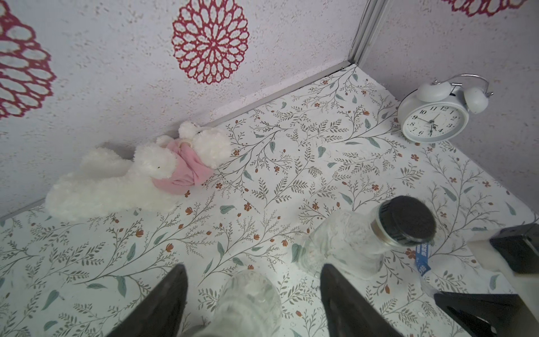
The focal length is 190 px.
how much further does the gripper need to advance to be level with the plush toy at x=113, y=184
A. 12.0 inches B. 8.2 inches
B
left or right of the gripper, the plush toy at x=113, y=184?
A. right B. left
B
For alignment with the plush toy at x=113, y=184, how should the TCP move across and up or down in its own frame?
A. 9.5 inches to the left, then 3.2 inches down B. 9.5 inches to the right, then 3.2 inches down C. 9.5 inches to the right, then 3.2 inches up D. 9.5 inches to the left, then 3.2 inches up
A
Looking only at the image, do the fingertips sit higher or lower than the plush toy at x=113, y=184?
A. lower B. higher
A
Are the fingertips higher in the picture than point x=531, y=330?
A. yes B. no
A
